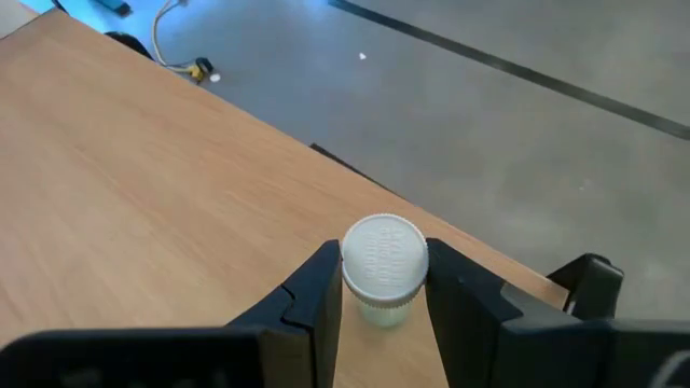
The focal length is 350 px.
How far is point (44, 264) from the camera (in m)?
0.169
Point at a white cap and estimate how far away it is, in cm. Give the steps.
Position in the image: (384, 243)
Endpoints: (384, 213), (384, 307)
Span in pixels = 307 - 213 = 94 px
Actual span ≈ 2.7 cm
Depth = focal length · actual span / span in pixels = 350 · 2.7 / 94 = 10.1 cm
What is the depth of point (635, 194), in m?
1.250
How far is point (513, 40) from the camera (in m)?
1.683
